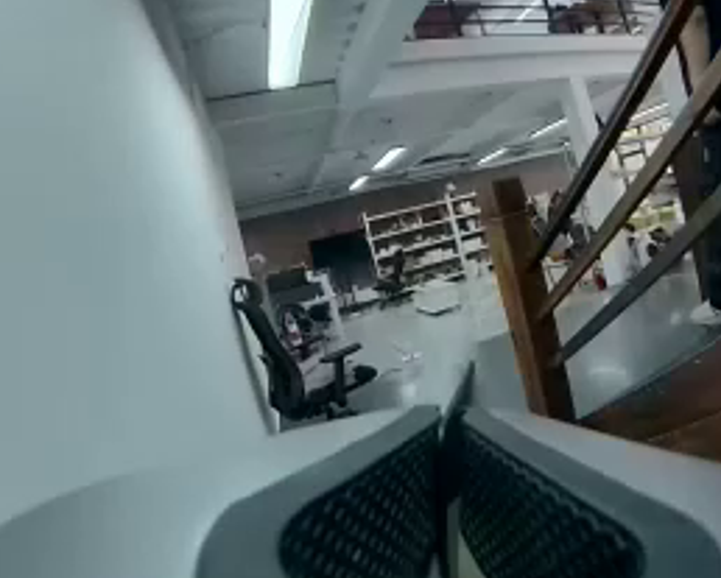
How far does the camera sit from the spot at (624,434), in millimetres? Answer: About 1425 millimetres from the camera.
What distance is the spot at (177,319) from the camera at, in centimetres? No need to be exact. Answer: Maybe 120 centimetres.
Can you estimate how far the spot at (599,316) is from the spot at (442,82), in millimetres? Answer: Straight line: 2912 millimetres.
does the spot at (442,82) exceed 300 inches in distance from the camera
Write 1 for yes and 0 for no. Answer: 0
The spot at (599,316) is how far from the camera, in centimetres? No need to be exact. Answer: About 126 centimetres from the camera.
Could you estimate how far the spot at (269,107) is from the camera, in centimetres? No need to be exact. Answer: The spot at (269,107) sits about 327 centimetres away.
